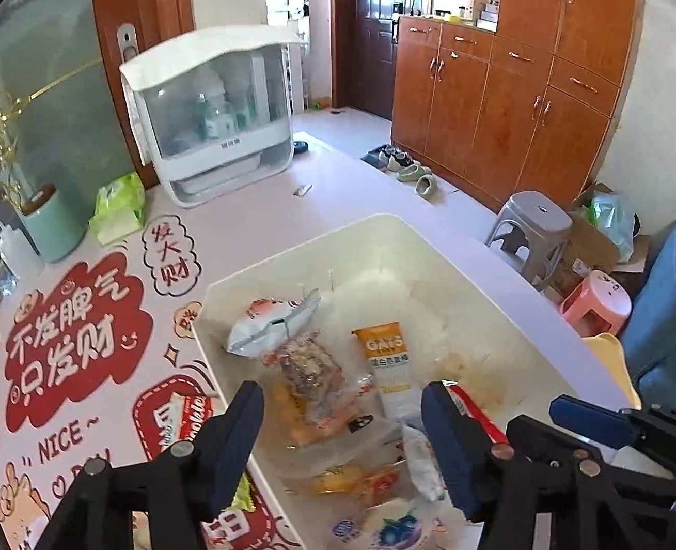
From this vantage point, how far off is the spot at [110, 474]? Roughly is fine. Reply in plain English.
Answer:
It's 0.06m away.
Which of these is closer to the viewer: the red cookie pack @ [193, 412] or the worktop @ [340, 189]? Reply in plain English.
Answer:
The red cookie pack is closer.
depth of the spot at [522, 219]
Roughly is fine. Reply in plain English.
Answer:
1.08m from the camera.
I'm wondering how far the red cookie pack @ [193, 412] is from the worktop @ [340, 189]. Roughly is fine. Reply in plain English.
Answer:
0.42m
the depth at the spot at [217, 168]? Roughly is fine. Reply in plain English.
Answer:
0.50m from the camera.
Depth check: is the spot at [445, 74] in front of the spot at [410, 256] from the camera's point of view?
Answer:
No.
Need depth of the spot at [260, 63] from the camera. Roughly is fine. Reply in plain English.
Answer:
Looks like 0.43m.
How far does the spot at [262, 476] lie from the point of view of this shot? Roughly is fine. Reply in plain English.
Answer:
Approximately 0.17m.
